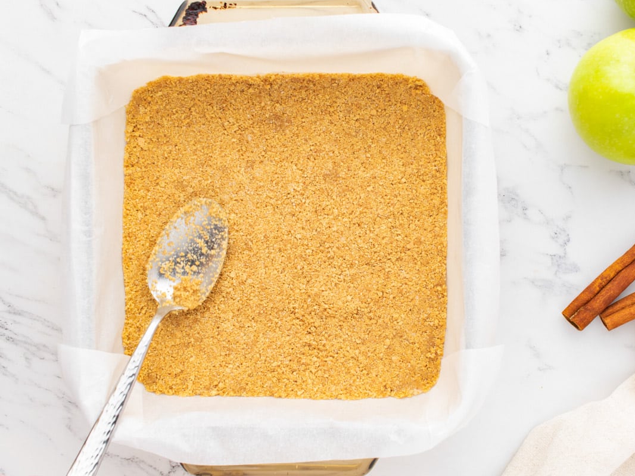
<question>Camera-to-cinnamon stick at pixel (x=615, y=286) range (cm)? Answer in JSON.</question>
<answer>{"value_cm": 49.3}</answer>
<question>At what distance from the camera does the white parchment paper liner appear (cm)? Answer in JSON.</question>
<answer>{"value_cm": 46.6}</answer>
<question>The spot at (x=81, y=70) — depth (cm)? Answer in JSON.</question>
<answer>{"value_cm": 45.4}</answer>
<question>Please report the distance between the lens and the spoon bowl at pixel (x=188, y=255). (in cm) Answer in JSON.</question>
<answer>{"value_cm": 47.0}</answer>
